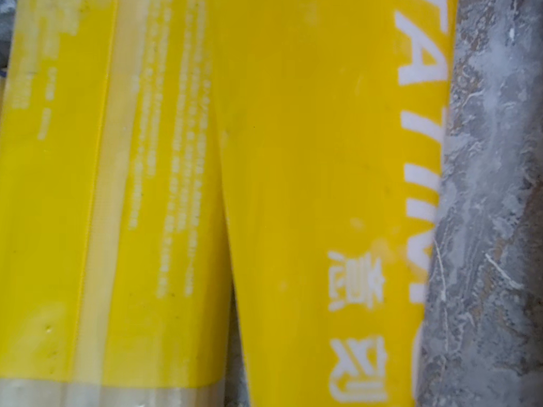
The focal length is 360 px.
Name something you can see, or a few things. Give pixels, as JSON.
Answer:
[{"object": "glossy yellow PASTATIME bag", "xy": [319, 187]}]

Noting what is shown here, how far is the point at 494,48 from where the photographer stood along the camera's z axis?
0.432 feet

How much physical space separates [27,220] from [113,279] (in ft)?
0.112

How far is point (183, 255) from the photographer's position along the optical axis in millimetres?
115

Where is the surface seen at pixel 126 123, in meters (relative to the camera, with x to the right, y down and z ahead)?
(-0.045, -0.023, 0.124)

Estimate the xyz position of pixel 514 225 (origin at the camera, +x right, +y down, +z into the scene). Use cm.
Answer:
(9.0, 0.8, 12.1)

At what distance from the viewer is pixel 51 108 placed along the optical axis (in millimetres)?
130

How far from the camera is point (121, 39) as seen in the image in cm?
12.9

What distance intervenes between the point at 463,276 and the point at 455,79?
0.071 m

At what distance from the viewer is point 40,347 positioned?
0.386 ft

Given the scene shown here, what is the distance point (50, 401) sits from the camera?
0.115 meters

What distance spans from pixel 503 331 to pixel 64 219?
152 mm

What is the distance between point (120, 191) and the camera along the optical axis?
0.120 metres

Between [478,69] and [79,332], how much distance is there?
0.162 meters

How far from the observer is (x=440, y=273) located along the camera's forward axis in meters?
0.123
